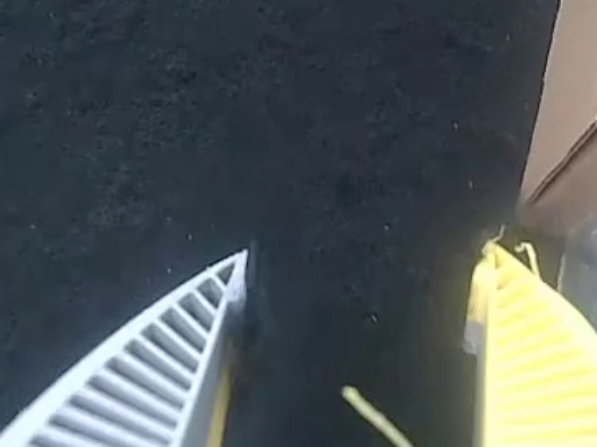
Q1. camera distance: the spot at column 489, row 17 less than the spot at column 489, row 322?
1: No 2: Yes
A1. 1

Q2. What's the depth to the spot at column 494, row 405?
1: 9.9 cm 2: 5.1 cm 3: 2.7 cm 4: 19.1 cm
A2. 1

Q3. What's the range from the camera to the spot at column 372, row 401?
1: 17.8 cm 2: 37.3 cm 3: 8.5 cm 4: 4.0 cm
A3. 1

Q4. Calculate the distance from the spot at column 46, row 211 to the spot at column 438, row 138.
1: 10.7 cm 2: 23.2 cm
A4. 1

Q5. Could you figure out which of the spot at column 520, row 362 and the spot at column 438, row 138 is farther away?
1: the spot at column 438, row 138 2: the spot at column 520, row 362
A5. 1

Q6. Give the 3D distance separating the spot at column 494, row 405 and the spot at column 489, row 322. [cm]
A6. 2.0 cm.

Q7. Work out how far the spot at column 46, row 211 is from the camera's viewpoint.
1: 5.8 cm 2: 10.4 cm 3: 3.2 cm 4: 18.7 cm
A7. 4

